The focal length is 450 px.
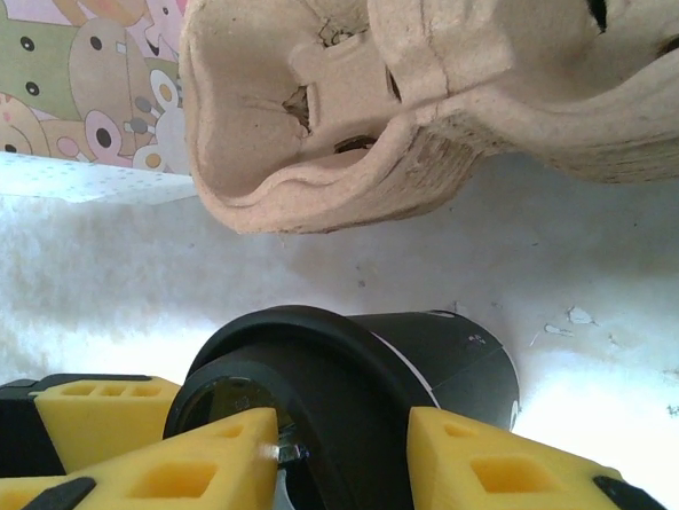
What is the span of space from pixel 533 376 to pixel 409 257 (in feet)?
0.24

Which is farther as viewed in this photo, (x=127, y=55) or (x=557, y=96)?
(x=127, y=55)

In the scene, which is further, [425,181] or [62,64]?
[62,64]

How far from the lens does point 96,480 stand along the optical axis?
63mm

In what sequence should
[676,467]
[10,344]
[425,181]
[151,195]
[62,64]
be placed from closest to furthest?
1. [425,181]
2. [676,467]
3. [62,64]
4. [151,195]
5. [10,344]

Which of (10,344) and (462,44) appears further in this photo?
(10,344)

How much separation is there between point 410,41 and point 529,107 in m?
0.04

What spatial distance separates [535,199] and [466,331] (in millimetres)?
61

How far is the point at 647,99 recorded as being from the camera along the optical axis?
82mm

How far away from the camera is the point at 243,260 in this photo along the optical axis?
0.935 feet

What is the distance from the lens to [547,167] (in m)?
0.18

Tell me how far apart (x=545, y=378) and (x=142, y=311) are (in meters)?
0.30

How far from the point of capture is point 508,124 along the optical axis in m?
0.10

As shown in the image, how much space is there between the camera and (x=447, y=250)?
0.671 ft

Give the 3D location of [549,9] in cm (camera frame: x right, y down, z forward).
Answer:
(5.2, -6.1, 11.1)

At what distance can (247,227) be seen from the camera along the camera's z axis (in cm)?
15.4

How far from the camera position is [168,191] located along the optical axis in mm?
293

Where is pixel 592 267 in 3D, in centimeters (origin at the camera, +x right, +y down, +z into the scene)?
(9.6, 0.5, 17.0)

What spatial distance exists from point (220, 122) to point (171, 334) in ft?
0.69

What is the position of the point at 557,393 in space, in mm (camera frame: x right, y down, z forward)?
(87, 55, 178)

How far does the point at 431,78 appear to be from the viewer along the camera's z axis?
0.12 m

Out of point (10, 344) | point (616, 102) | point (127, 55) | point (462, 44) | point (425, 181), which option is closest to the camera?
point (616, 102)

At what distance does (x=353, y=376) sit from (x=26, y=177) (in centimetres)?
21.3
